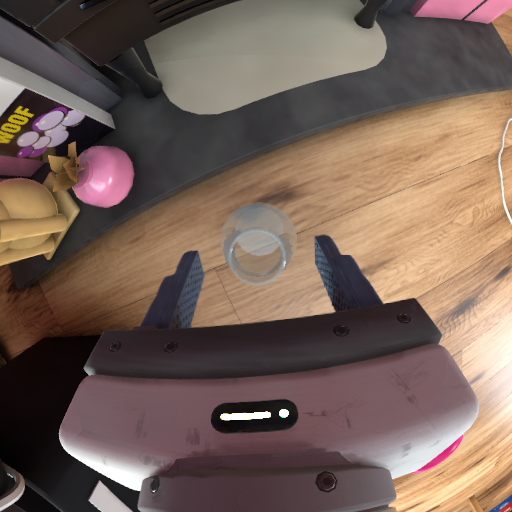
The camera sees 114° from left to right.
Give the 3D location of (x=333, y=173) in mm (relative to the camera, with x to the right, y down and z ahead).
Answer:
(116, -124, 359)

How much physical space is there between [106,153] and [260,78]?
22.7 cm

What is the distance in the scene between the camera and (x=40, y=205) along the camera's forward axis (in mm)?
265

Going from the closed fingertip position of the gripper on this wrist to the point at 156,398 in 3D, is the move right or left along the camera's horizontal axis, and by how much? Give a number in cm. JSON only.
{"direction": "left", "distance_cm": 2.6}

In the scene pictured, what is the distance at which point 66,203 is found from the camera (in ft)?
1.060

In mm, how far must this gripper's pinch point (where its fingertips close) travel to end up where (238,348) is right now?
99

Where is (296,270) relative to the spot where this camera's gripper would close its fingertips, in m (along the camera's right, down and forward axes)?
(0.061, 0.022, 0.223)

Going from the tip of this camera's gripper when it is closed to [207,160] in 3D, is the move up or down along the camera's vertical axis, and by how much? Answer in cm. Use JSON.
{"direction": "up", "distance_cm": 12.8}

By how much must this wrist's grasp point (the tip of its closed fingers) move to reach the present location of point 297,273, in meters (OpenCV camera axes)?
(0.062, 0.026, 0.224)

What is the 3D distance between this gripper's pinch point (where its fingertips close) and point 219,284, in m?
0.241

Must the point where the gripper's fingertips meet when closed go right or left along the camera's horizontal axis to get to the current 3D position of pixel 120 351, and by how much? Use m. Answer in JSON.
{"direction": "left", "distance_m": 0.044}

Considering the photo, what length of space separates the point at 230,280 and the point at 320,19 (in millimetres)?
450

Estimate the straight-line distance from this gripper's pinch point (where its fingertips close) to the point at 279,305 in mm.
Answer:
249

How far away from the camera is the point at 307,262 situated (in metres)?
0.384

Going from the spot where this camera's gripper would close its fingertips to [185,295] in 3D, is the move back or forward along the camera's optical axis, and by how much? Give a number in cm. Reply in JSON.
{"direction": "back", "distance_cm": 4.0}

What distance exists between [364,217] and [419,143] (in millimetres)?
172

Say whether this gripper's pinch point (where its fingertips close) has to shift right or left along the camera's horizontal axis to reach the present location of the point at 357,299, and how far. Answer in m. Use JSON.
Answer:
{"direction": "right", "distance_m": 0.040}

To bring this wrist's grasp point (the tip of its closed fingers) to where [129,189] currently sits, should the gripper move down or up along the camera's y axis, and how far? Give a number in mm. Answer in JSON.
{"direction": "up", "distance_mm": 86}

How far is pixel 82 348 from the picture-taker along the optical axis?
35.7 cm

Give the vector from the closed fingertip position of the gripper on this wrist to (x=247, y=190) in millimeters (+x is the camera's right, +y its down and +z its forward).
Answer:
(-13, -96, 203)
